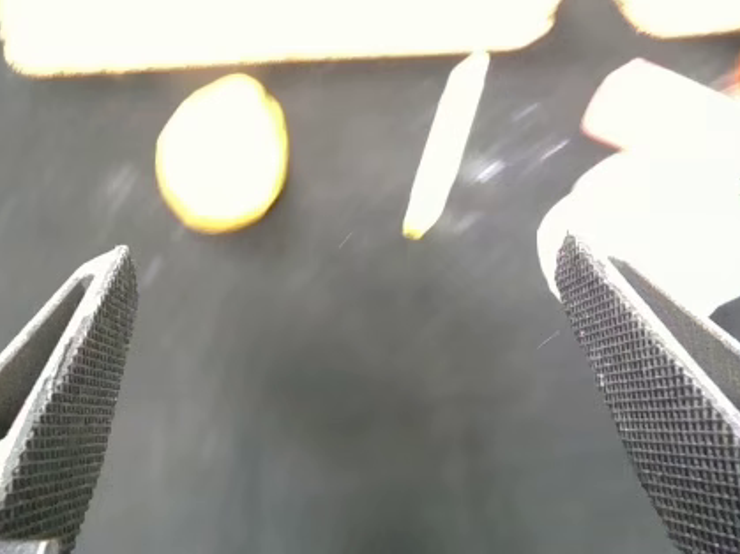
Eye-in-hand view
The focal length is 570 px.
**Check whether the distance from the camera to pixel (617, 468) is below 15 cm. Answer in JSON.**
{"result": false}

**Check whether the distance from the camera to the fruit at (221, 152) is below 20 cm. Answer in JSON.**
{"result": false}

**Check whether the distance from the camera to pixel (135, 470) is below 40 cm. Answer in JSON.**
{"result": true}

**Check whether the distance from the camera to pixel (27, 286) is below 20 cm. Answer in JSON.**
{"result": false}

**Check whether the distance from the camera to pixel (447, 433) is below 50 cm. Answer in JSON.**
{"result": true}

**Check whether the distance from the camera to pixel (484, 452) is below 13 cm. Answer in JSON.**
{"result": false}

